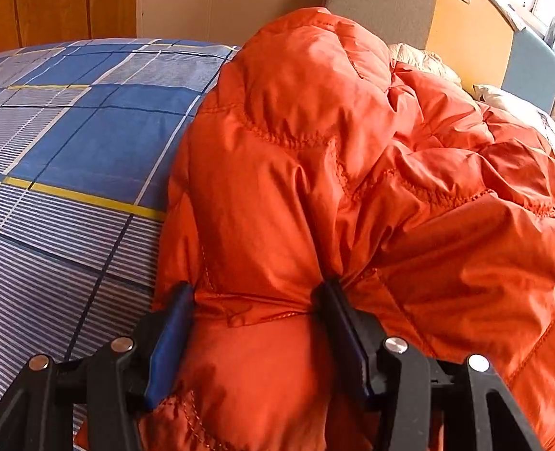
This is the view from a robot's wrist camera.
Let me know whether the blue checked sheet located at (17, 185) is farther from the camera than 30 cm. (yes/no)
no
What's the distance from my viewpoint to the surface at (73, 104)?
Roughly 22.8 cm.
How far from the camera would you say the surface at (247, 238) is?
Somewhere near 10.5 cm.
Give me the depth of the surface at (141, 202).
Around 17.0 cm.
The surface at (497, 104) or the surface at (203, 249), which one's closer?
That would be the surface at (203, 249).
